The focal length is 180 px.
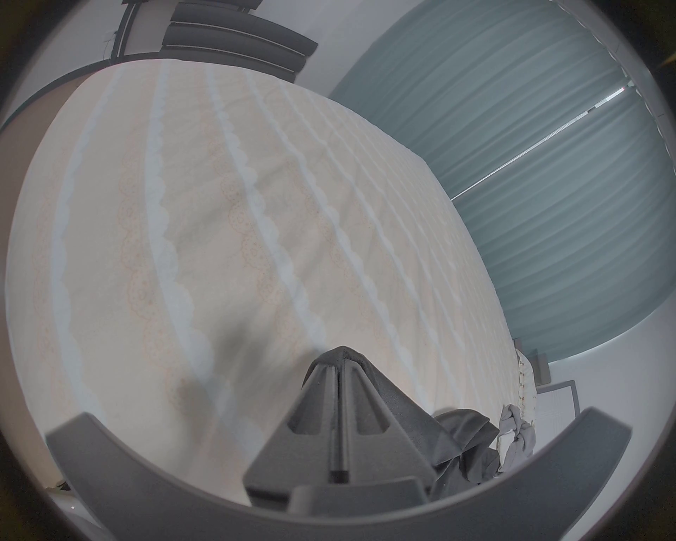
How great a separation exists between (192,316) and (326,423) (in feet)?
0.294

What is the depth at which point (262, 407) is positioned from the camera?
88 millimetres

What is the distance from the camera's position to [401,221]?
11.73 inches

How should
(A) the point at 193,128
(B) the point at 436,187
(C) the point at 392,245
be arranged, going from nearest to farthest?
(A) the point at 193,128 → (C) the point at 392,245 → (B) the point at 436,187

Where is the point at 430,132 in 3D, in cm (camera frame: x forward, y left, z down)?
(108.1, -71.1, -104.6)

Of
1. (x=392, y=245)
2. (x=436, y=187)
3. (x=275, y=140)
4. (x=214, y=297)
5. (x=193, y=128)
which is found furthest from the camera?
(x=436, y=187)

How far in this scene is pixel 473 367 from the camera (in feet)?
0.923

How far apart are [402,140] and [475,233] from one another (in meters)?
0.927

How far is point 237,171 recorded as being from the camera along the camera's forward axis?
138mm

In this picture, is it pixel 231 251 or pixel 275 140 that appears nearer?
pixel 231 251

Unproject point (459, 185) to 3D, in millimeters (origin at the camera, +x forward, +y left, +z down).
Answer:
(1102, -899, -625)

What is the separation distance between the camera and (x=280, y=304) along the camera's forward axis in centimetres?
12.2

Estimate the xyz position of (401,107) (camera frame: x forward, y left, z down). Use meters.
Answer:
(1.128, -0.524, -1.325)

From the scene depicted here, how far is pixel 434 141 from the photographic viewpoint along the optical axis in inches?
43.00

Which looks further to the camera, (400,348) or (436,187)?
(436,187)

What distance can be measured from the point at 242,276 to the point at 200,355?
5.5 centimetres

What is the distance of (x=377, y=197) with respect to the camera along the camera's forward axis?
0.278 metres

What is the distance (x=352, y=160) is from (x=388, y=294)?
0.773ft

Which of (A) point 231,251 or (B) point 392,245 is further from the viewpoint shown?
(B) point 392,245

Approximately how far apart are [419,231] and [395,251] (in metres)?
0.129

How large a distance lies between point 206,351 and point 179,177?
0.417ft

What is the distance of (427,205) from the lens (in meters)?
0.475

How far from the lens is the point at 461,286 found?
0.386 meters
